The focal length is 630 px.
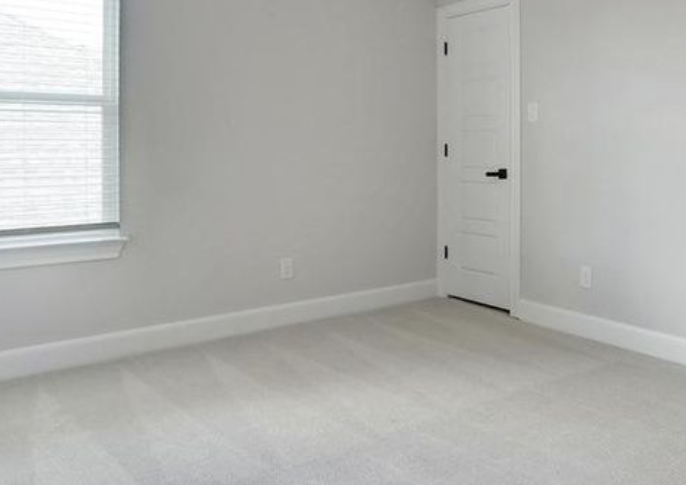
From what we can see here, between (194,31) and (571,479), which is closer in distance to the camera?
(571,479)

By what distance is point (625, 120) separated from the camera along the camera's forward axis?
3.40m

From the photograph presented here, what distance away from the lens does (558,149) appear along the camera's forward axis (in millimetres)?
3810

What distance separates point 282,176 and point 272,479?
2.19m

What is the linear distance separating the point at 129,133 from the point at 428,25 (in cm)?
234

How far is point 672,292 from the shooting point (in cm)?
328

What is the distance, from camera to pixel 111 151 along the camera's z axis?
11.7 feet

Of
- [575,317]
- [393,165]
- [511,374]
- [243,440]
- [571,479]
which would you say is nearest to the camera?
[571,479]

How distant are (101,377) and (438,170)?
8.81 feet

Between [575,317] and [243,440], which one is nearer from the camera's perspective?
[243,440]

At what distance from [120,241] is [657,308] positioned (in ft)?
9.78

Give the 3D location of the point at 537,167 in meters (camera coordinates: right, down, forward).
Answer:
(1.28, -0.49, 3.96)

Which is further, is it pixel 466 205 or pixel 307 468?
pixel 466 205

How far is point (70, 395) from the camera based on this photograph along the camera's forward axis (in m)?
3.19

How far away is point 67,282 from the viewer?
353 centimetres

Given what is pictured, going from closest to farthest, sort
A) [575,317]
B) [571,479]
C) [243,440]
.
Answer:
[571,479] → [243,440] → [575,317]

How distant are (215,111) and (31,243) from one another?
120 centimetres

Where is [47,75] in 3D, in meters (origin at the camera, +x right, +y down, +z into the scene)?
(-1.50, -0.87, 3.32)

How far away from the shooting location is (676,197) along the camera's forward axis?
3208mm

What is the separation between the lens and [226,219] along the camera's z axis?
3.96 metres

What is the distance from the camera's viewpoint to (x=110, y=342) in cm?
367

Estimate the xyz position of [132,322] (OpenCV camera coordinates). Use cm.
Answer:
(-116, 42, 374)

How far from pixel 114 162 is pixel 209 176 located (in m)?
0.54
